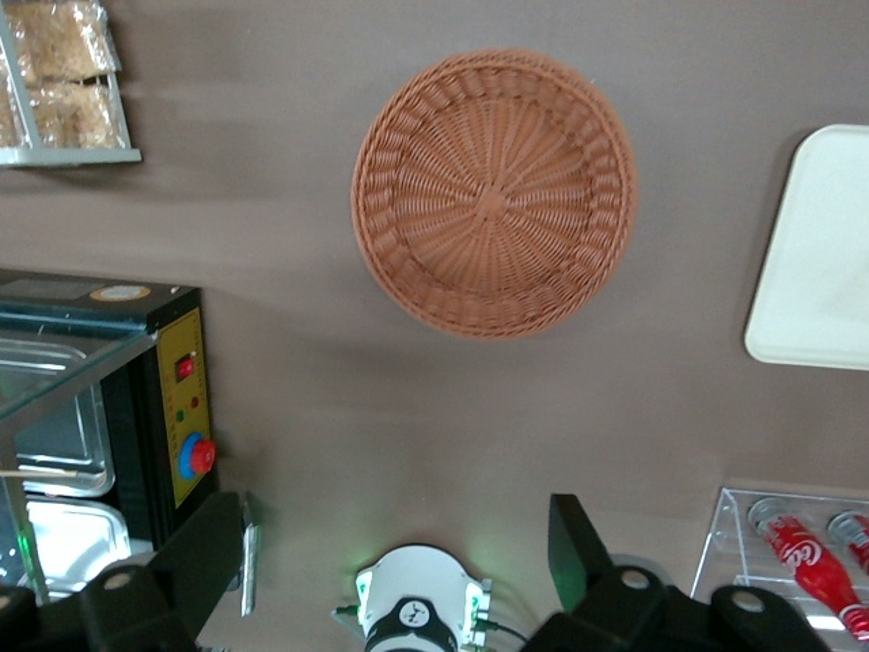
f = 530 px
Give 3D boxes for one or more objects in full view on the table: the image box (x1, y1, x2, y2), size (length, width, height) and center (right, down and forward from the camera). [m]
round wicker basket: [352, 49, 637, 338]; [0.284, 0.283, 0.060]; [0.062, -0.133, 0.572] m

